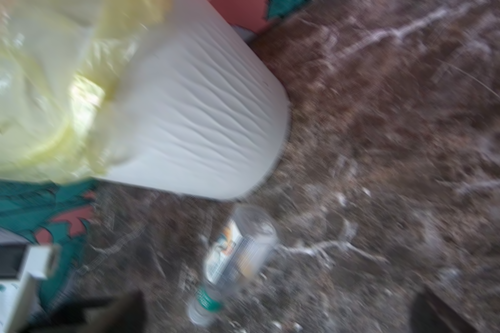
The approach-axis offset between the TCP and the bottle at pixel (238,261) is 6 inches.
